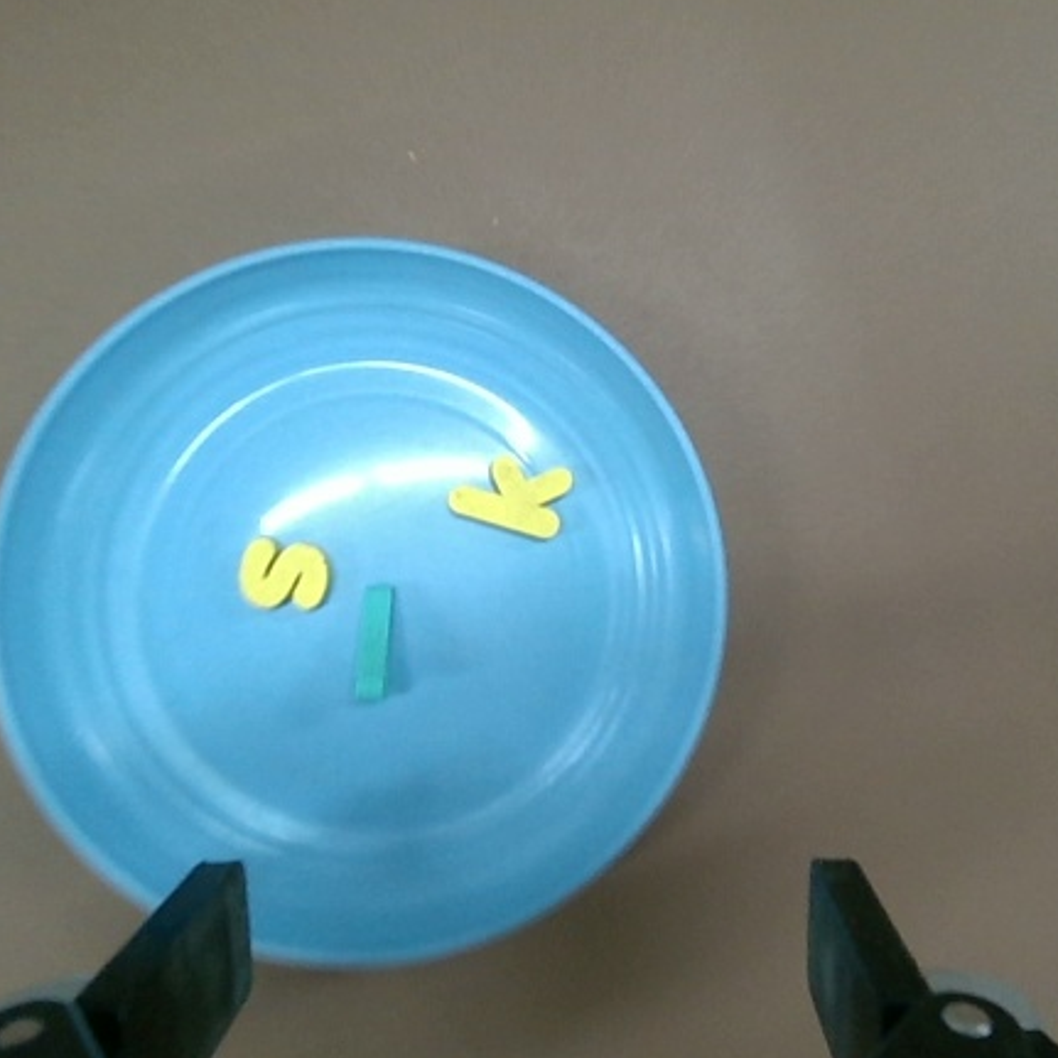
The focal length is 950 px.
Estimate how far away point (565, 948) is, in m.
0.288
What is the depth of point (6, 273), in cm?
26.8
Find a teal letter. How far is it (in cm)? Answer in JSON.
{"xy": [374, 644], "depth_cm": 26.9}
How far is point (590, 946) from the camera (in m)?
0.289
